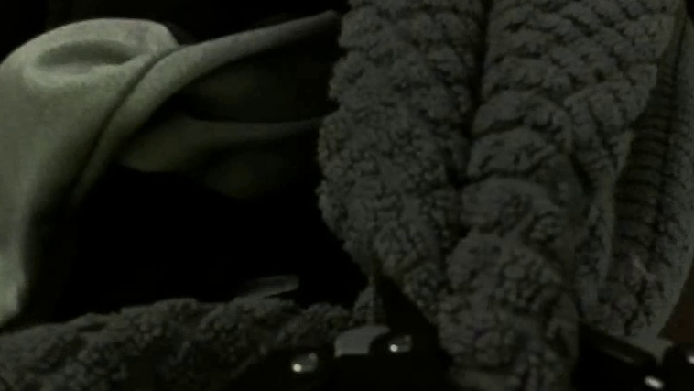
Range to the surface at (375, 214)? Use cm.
15 centimetres

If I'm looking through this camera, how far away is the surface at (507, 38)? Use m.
0.15 metres

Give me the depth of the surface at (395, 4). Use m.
0.16 metres

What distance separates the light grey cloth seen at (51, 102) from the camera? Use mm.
250 millimetres

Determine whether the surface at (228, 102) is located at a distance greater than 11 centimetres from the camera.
yes

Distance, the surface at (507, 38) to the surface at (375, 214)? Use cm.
5 centimetres

